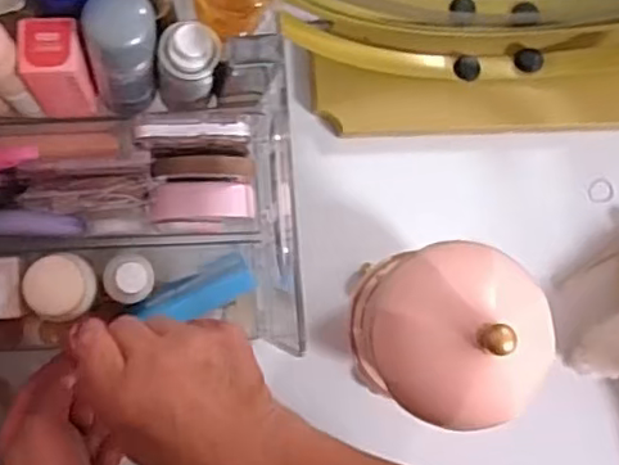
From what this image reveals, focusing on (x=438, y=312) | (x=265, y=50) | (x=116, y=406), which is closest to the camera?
(x=265, y=50)

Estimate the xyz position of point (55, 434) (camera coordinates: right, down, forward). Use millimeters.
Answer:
(-151, 120, 422)

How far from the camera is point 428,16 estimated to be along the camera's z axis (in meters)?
0.588

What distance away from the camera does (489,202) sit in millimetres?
613

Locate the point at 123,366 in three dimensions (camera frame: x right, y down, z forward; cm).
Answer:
(-10.1, 7.2, 38.6)

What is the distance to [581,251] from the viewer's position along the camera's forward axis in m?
0.630

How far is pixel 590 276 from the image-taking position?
622mm

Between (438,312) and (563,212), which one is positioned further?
(563,212)

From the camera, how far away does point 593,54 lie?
595 millimetres

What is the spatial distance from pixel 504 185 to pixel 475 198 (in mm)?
26

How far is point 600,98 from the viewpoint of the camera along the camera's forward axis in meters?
0.610

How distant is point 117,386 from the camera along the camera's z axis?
38.1 centimetres

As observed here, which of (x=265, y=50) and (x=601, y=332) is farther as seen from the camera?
(x=601, y=332)

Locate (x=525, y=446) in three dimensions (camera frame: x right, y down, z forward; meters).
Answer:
(0.182, 0.181, 0.653)

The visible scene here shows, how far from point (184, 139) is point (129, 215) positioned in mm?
74

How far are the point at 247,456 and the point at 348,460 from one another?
5.4cm

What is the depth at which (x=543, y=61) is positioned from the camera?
0.602 metres

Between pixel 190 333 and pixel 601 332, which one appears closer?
pixel 190 333

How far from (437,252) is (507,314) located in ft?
0.178

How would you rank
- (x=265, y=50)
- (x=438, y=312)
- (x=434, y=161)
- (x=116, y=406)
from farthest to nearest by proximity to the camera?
(x=434, y=161) > (x=438, y=312) > (x=116, y=406) > (x=265, y=50)

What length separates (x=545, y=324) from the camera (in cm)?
46.1

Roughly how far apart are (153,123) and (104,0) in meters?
0.078

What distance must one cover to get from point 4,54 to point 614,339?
489 millimetres
